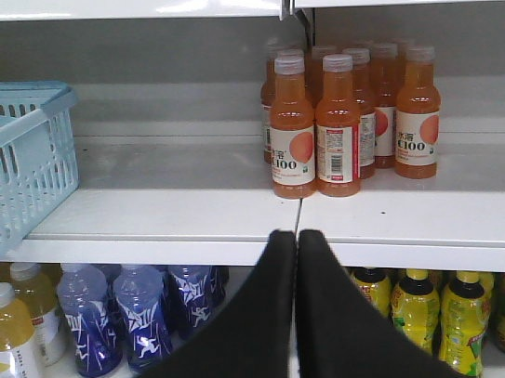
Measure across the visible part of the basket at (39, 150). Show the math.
True size ≈ 21.0 cm
Edge pixels: (39, 82), (39, 223)
Size in the image = 223 - 82 = 141 px
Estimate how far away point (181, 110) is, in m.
0.884
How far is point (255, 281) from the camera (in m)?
0.089
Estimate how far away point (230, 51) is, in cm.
83.8
